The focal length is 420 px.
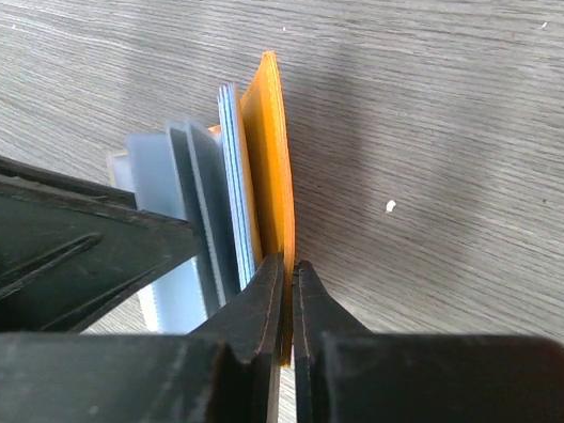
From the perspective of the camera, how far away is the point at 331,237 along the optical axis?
0.628 ft

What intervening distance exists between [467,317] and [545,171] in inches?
2.46

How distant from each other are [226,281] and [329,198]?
62mm

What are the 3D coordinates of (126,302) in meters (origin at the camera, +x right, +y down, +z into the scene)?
(-0.102, 0.060, 0.278)

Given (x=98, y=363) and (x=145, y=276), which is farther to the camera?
(x=145, y=276)

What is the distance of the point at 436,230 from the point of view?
0.166 metres

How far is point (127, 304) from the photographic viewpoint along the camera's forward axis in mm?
277

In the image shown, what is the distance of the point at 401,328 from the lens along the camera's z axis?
17.8 cm

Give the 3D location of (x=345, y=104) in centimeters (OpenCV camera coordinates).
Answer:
(2.8, -4.7, 18.2)

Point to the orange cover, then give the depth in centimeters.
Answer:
(276, 166), 13.5 centimeters

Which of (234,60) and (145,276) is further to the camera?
(234,60)

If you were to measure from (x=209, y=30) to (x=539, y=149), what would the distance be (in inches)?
6.47

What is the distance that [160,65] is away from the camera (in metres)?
0.239

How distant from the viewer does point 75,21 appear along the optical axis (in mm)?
276

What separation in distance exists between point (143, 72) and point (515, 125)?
19.9 cm

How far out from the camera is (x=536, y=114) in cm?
14.3

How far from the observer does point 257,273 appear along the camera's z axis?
0.126m
